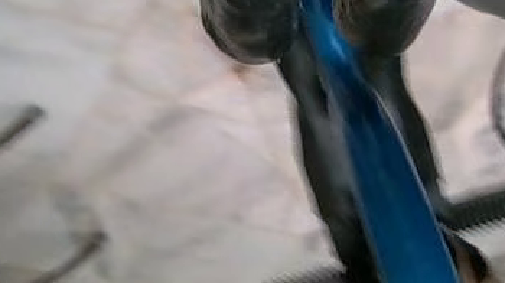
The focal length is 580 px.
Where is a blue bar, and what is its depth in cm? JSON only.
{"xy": [400, 234], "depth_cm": 9.7}
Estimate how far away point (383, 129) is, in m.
0.10
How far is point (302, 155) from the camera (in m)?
0.21
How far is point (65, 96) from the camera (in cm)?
106.3
